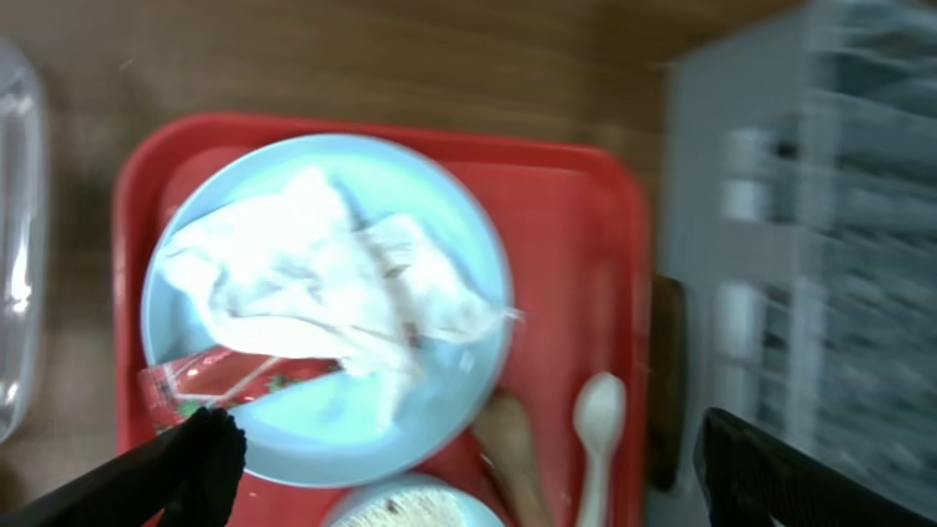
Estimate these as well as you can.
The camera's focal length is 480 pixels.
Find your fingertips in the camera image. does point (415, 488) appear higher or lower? Point (415, 488) is lower in the camera image.
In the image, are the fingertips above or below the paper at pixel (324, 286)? The fingertips appear below the paper at pixel (324, 286) in the image.
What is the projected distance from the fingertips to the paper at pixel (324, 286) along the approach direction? 0.160 meters from the fingertips.
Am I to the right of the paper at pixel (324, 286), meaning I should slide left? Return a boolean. True
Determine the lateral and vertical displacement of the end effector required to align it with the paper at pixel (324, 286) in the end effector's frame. It's 0.079 meters left and 0.054 meters down in the gripper's frame.
